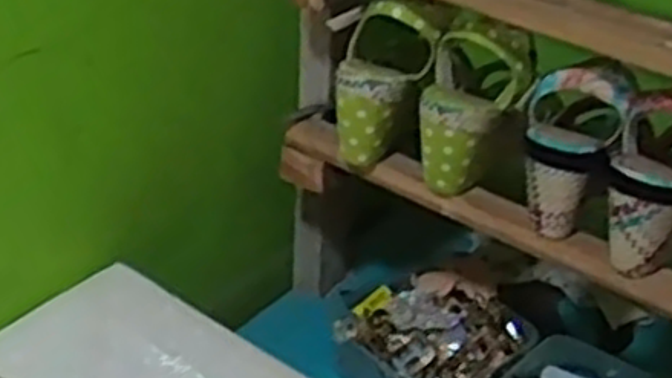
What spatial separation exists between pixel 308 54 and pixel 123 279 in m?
0.278

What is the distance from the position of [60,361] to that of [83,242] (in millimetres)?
112

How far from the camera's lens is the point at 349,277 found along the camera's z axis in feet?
3.896

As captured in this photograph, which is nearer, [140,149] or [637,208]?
[637,208]

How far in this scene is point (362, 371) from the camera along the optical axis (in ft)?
3.244

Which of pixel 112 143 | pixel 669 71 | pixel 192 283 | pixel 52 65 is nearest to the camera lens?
pixel 669 71

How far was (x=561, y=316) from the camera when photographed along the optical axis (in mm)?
1167

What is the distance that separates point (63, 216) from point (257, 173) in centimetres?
23.4

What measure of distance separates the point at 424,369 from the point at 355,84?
0.916ft

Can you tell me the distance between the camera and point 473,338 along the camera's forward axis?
999 millimetres

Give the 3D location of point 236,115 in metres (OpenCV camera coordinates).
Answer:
(-0.094, -0.070, 1.007)

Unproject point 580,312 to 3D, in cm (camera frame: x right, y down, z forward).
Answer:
(26.6, 13.5, 114.8)

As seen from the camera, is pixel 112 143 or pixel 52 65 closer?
pixel 52 65

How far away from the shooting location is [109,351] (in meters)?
0.864

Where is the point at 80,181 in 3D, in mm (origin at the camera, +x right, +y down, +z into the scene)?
(-210, -6, 878)

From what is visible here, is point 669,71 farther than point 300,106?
No

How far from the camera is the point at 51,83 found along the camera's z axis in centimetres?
81.7

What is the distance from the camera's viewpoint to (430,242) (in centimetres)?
125.5

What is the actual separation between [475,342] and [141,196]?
1.107 ft

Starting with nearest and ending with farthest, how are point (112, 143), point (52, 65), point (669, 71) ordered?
1. point (669, 71)
2. point (52, 65)
3. point (112, 143)

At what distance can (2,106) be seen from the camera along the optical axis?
0.797 metres

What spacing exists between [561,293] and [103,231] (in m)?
0.508

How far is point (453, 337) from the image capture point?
1.002 m
